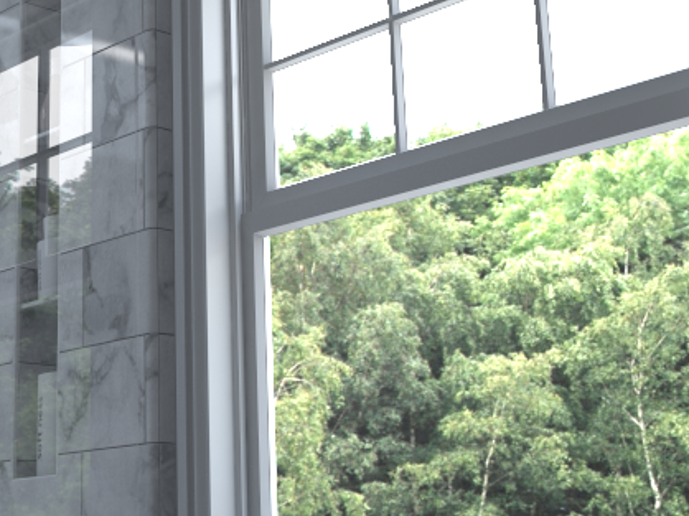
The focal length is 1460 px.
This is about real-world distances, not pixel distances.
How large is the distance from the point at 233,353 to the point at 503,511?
12.0 m

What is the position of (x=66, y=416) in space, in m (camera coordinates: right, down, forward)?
(-1.00, 0.57, 5.27)

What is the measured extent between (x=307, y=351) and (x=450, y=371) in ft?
4.73

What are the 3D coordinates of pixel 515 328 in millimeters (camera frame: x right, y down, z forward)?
(1639, 676, 14375)

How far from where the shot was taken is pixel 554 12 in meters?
15.4

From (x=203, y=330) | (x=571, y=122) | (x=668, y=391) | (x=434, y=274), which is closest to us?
(x=571, y=122)

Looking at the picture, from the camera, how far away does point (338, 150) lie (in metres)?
15.4

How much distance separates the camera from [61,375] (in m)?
5.35

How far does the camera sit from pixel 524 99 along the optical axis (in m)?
15.2

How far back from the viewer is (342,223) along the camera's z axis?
15.1 metres

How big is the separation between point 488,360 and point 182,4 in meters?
12.3

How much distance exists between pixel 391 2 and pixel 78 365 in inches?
140

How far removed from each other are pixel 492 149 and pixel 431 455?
1248 centimetres

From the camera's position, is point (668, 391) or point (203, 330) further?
point (668, 391)

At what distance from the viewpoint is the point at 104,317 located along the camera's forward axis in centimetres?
553

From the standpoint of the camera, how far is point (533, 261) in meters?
14.6

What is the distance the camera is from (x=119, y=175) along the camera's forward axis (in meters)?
5.89

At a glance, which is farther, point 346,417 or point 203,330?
point 346,417

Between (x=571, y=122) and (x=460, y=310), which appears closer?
(x=571, y=122)

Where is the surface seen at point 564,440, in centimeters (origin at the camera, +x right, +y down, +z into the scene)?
(203, 169, 1392)

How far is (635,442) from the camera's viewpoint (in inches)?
541

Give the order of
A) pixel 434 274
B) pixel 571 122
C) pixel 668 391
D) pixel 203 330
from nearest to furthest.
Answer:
pixel 571 122, pixel 203 330, pixel 668 391, pixel 434 274

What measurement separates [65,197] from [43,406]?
0.92 m
